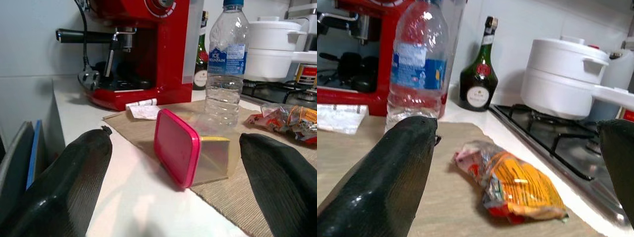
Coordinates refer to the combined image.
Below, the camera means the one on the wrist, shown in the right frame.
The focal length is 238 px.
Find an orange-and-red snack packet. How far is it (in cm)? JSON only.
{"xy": [512, 184], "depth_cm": 23.1}
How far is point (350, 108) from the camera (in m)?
0.397
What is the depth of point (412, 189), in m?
0.073
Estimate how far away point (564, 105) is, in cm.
54.5
